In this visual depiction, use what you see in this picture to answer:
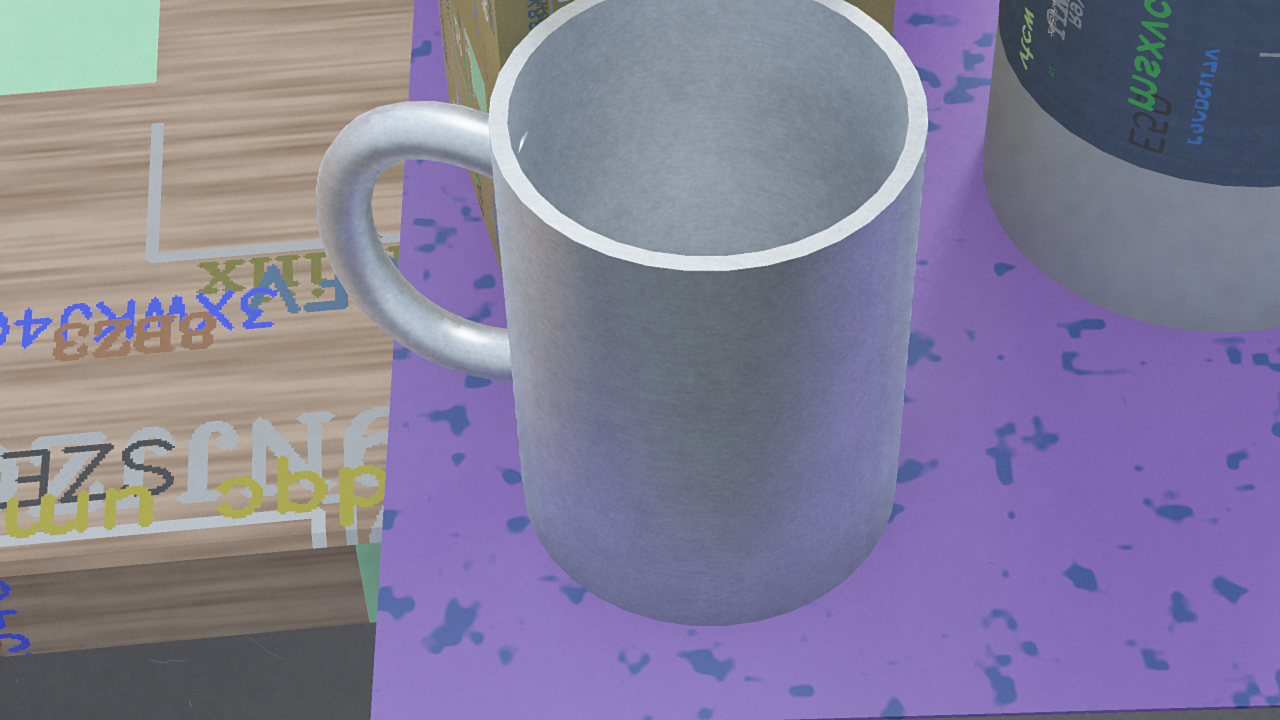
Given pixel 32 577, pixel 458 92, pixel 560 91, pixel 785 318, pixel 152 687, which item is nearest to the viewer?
pixel 785 318

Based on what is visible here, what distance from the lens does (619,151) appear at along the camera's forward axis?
0.439m

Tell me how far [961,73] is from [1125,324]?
0.255 ft

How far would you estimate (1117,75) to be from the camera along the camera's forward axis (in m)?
0.445

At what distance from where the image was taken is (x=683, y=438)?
1.314ft

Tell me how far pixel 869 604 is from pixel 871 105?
9.1 centimetres

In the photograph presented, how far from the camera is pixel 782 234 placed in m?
0.456

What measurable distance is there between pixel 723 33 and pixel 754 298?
0.066 metres

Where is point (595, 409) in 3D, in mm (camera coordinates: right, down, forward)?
(-7, 8, 403)

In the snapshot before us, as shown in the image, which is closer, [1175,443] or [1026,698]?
[1026,698]

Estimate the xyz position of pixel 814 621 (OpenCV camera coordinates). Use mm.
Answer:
(31, 47, 440)

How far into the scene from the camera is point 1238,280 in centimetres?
47.2

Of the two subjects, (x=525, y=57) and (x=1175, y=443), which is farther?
(x=1175, y=443)

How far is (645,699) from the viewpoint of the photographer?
43.0 centimetres

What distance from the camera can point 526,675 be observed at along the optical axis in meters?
0.434

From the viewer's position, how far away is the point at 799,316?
0.382 m

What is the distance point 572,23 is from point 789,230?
6.7cm
